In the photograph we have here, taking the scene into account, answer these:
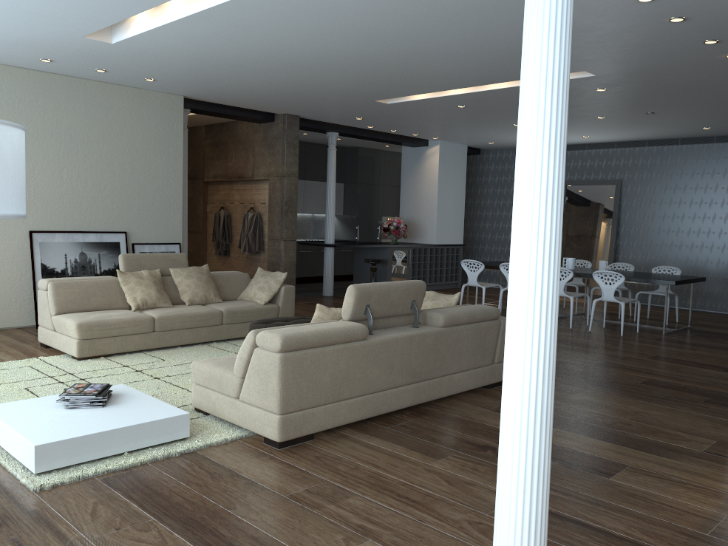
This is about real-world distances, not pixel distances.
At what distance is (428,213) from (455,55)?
6972 millimetres

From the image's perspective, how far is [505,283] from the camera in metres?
14.1

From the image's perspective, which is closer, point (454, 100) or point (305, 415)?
point (305, 415)

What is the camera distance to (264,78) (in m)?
7.66

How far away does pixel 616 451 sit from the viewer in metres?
4.12

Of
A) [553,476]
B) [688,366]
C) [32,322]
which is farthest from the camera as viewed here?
[32,322]

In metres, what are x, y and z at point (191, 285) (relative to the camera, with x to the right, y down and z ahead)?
(-1.91, 0.14, 7.23)

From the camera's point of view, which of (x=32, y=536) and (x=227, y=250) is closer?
(x=32, y=536)

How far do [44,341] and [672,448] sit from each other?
5671mm

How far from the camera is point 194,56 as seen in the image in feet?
21.9

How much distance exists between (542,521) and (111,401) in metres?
2.93

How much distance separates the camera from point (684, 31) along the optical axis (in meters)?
5.32

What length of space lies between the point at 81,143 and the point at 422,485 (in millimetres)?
6480

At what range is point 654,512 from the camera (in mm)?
3248

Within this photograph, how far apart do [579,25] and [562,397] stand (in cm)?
300

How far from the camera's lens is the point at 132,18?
5.97 m

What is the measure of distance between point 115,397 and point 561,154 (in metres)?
3.31

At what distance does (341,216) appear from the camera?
590 inches

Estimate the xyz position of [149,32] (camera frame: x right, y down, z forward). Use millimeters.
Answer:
(-1916, -2147, 5851)

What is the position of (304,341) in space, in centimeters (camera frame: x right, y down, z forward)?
(-36, 42, 399)

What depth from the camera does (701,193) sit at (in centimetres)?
1133

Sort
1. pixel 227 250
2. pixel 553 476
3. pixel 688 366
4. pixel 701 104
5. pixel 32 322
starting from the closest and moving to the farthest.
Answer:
pixel 553 476, pixel 688 366, pixel 32 322, pixel 701 104, pixel 227 250

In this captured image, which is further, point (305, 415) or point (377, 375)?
point (377, 375)
